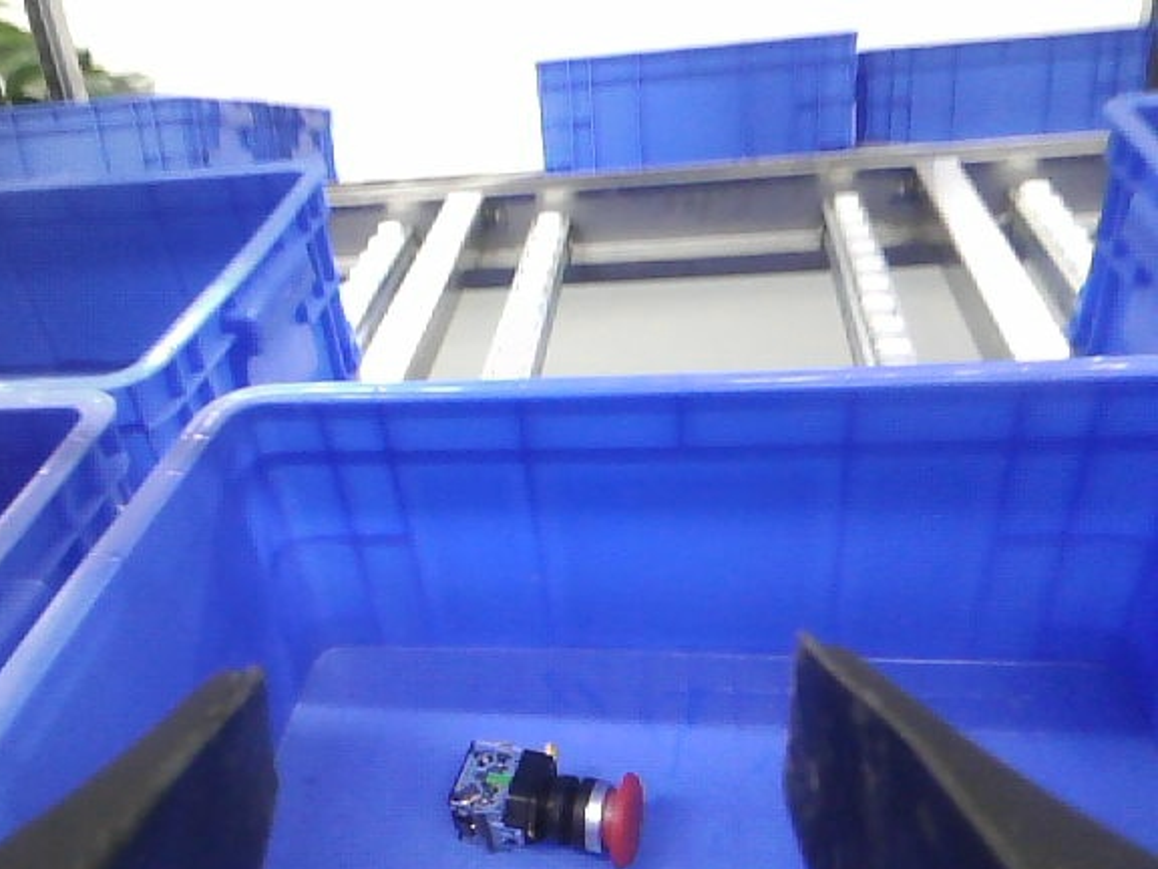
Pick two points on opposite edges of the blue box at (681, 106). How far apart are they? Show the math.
True size ≈ 42.0 cm
Edge pixels: (543, 119), (853, 90)
Apparent size = √((853 − 543)² + (119 − 90)²) = 311 px
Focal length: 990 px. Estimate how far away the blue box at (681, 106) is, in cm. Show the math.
Depth = focal length × true size / apparent size = 990 × 42.0 / 311 = 133.7 cm
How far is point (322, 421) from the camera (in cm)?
45.4
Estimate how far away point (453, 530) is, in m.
0.478
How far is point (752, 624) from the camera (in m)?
0.487
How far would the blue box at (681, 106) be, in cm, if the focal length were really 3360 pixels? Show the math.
Depth = focal length × true size / apparent size = 3360 × 42.0 / 311 = 453.8 cm
